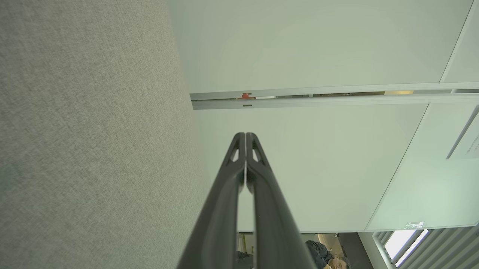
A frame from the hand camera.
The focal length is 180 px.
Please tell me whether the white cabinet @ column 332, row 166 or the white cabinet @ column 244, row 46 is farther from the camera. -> the white cabinet @ column 332, row 166
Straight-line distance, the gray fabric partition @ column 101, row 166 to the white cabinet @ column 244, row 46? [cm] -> 59.0 centimeters
